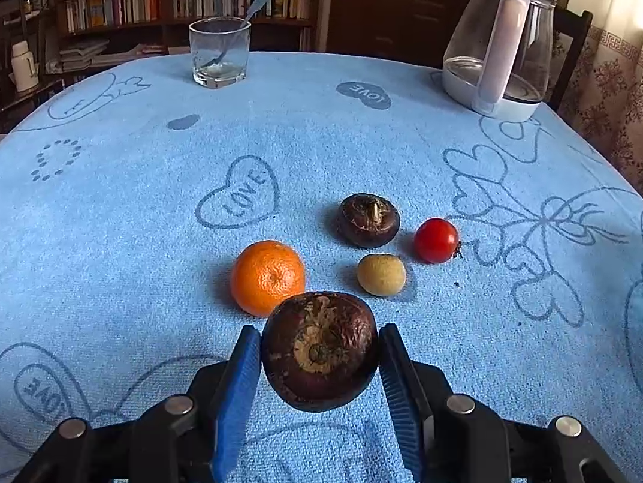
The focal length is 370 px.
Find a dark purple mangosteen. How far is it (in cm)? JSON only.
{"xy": [319, 351], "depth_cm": 11.4}
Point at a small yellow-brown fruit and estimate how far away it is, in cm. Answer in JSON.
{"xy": [381, 273], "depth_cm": 19.9}
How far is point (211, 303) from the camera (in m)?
0.196
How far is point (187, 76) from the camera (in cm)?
42.6
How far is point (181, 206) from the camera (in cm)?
24.9
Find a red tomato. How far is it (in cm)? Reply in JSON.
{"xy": [436, 239], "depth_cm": 22.4}
